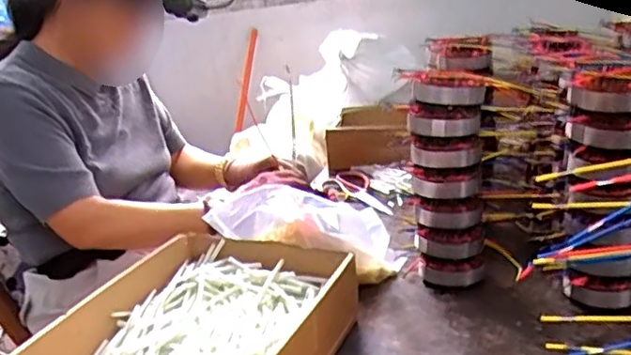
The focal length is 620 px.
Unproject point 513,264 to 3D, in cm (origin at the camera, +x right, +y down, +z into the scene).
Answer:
(25.7, 11.3, 81.0)

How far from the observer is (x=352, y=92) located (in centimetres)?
150.9

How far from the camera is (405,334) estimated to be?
0.71 meters

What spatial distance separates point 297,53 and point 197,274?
1.36m

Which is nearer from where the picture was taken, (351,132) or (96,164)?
(96,164)

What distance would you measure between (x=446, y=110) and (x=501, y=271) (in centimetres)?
22.6

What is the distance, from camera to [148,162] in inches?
43.15

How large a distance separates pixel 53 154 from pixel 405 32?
1.40 metres

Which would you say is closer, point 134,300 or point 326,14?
point 134,300

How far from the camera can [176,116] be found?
2052 millimetres

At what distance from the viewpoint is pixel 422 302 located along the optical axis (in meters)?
0.78

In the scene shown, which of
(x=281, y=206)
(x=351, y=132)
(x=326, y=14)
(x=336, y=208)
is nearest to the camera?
(x=336, y=208)

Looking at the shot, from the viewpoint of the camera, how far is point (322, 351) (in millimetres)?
636

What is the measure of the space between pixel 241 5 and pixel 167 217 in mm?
1233

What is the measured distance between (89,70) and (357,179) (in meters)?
0.52

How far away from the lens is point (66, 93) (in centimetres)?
99.2

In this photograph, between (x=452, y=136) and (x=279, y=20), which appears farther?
(x=279, y=20)

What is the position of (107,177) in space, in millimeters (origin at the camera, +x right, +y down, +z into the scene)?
(-339, 1, 1015)

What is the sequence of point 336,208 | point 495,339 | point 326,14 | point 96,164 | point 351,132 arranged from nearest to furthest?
point 495,339, point 336,208, point 96,164, point 351,132, point 326,14

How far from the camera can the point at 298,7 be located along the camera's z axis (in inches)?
79.80

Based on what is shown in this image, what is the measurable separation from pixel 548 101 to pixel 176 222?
0.57m

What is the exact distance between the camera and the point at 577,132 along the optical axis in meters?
0.68

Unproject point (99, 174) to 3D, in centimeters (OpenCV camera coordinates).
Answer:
(-34.6, -0.5, 99.6)
